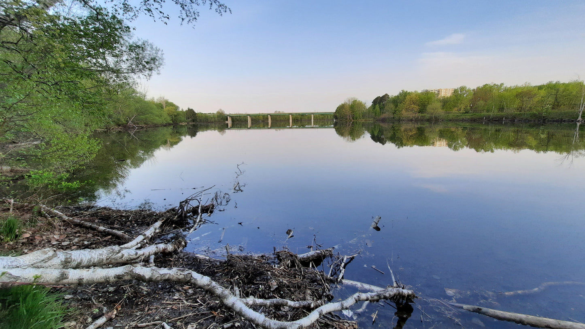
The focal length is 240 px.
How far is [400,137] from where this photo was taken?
3494 centimetres

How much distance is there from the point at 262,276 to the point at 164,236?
3795mm

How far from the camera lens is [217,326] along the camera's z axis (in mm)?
3027

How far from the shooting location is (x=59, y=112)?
26.7 ft

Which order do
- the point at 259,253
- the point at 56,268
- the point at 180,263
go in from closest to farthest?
the point at 56,268
the point at 180,263
the point at 259,253

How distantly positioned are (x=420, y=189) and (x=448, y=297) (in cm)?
736

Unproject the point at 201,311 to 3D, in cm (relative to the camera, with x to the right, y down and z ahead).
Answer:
(-126, 203, 327)

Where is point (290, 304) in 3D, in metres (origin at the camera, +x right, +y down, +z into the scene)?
(-0.04, 2.04, 3.44)

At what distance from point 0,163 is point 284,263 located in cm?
1234

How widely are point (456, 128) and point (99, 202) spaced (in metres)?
61.4

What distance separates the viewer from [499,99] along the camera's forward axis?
7156 centimetres

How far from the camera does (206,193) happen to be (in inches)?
412

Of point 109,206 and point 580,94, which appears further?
point 580,94

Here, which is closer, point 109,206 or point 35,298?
point 35,298

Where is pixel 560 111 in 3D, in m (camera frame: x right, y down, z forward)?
(67.72, -13.52, 59.91)

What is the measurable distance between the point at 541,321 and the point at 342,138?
35.4 metres

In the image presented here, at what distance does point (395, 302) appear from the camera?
14.0 feet

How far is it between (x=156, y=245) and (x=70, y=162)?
10096mm

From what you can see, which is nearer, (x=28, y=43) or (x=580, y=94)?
(x=28, y=43)

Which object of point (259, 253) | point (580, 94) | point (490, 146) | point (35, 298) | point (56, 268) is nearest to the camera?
point (35, 298)

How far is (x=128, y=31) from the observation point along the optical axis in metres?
8.20

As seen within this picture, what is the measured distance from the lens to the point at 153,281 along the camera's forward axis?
144 inches

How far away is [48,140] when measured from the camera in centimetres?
873
